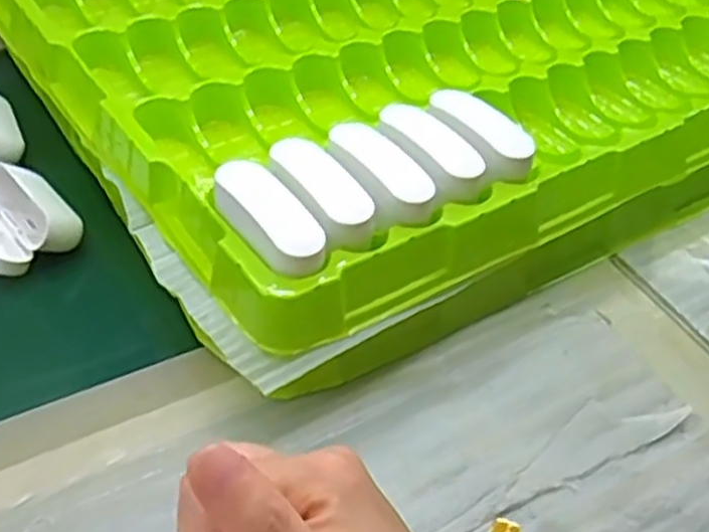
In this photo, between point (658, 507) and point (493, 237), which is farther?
point (493, 237)

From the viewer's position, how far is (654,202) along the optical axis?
0.45 m

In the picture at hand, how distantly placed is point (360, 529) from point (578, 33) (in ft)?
1.36

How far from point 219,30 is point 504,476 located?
1.000 feet

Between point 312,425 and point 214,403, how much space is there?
0.145 ft

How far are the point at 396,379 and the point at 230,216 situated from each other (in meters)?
0.11

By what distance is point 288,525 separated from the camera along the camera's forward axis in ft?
0.69

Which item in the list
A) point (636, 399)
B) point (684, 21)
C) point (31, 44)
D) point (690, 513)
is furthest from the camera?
point (684, 21)

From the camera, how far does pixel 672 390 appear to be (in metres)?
0.38

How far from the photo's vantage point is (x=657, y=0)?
1.927 feet

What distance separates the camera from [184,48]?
0.47m

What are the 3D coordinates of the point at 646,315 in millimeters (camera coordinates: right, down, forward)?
(152, 26, 418)

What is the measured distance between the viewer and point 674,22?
0.52 metres

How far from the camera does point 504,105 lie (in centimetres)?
45.1

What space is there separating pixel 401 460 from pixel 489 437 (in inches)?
1.62

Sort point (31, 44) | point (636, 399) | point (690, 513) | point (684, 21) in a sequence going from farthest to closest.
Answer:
point (684, 21), point (31, 44), point (636, 399), point (690, 513)

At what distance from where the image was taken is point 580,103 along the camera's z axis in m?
0.48

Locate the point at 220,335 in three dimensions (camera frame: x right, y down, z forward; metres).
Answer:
(-0.056, 0.029, 0.341)

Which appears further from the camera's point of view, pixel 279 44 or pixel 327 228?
pixel 279 44

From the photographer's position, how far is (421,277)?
0.36 metres

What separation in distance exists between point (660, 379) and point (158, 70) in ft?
1.04

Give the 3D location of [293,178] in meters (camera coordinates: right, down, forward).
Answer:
(-0.026, -0.038, 0.350)

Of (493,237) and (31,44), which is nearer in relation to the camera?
(493,237)
